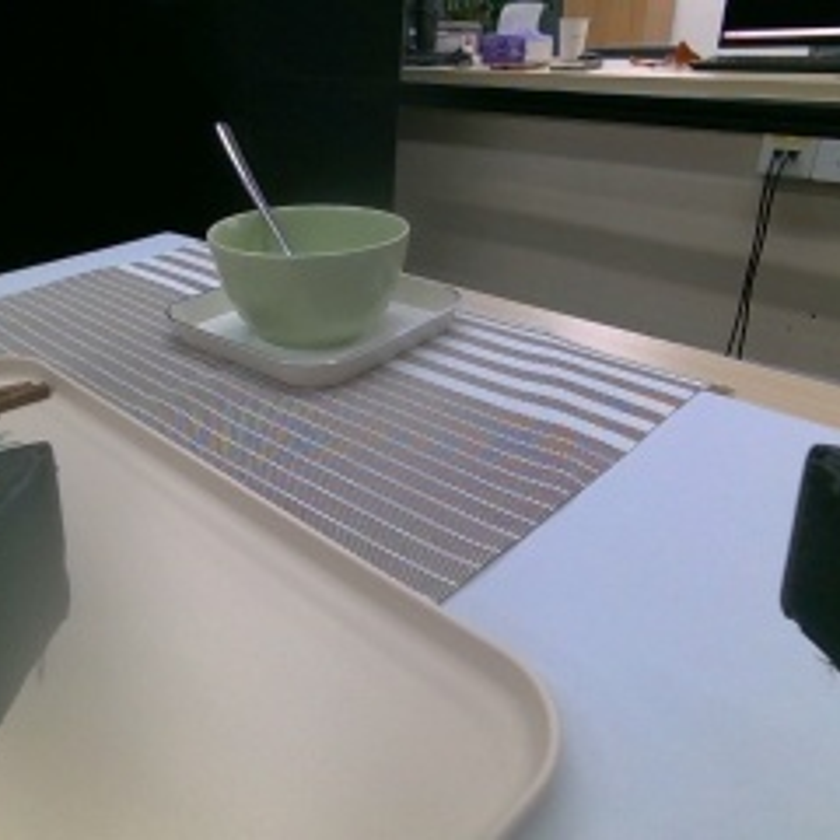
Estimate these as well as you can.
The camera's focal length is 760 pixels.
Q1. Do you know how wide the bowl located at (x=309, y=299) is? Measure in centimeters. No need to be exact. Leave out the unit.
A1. 10

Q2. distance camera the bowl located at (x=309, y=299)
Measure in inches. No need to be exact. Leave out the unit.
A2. 17

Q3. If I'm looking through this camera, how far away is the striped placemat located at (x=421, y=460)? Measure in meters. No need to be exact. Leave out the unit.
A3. 0.35

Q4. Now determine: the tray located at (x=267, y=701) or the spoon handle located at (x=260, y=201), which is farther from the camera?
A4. spoon handle

